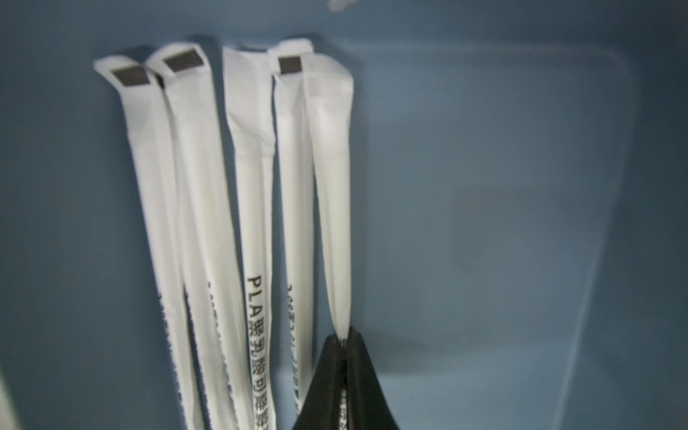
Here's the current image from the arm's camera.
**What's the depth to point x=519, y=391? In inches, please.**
around 4.2in

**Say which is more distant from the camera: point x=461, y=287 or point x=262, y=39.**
point x=461, y=287

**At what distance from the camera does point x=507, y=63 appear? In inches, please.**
around 3.0in

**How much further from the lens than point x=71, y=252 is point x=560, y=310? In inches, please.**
around 1.0in

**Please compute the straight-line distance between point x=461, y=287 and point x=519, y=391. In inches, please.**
around 2.2in

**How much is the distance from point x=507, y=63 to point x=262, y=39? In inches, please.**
around 3.0in

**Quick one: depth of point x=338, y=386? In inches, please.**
around 2.8in

